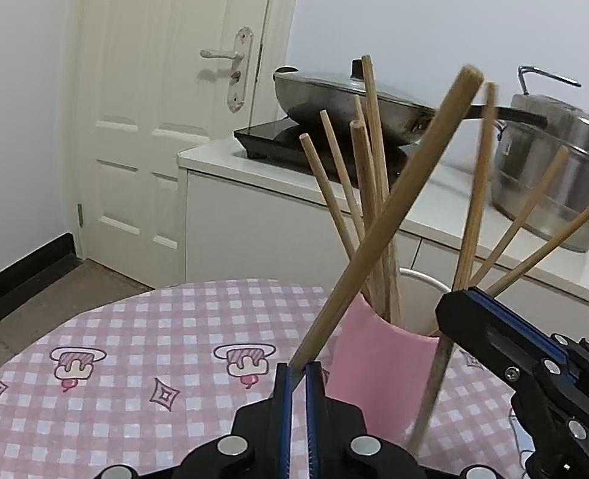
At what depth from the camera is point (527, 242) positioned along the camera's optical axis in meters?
0.517

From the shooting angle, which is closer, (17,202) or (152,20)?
(152,20)

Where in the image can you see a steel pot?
[567, 168]

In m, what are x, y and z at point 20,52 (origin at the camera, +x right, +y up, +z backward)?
(-1.029, 0.750, -0.996)

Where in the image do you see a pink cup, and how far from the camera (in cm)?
(380, 373), 22.5 cm

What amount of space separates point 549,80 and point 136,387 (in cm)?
102.0

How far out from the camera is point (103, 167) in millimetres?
1339

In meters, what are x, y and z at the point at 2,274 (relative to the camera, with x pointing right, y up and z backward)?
(-1.221, -0.106, -1.206)

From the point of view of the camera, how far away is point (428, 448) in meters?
0.246

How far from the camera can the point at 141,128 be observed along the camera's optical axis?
1.200 meters

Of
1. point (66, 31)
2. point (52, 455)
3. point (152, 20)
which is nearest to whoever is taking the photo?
point (52, 455)

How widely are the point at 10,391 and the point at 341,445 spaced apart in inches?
11.50

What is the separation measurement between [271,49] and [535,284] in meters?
0.857

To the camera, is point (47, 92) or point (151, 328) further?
point (47, 92)

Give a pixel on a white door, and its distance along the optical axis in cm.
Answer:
(175, 90), 109.5 cm

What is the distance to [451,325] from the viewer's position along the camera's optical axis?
0.126m

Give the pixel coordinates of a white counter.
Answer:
[532,242]

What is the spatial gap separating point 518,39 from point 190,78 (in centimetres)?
93.2

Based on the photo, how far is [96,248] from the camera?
5.032 feet

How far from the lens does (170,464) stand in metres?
0.207

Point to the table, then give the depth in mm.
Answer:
(115,391), 251 mm

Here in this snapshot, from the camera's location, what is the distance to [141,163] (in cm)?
125.9

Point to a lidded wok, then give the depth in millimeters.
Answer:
[344,102], 569 millimeters
